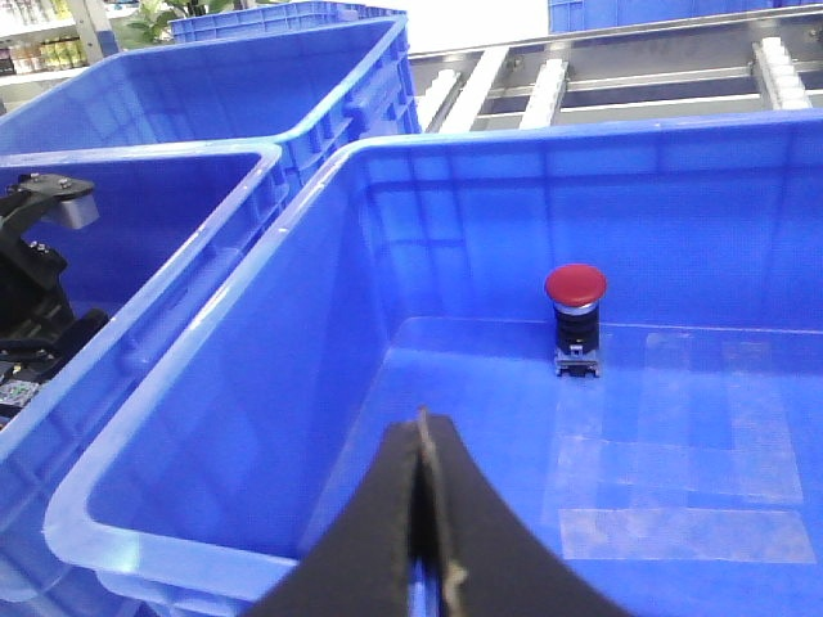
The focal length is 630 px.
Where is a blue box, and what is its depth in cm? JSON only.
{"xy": [390, 298], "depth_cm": 51.5}
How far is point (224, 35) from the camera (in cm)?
154.4
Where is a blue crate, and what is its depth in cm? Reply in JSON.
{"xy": [184, 211], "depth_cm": 54.0}
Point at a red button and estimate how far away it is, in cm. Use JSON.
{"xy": [575, 286], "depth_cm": 41.7}
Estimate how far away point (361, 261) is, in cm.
47.1
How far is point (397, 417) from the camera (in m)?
0.458
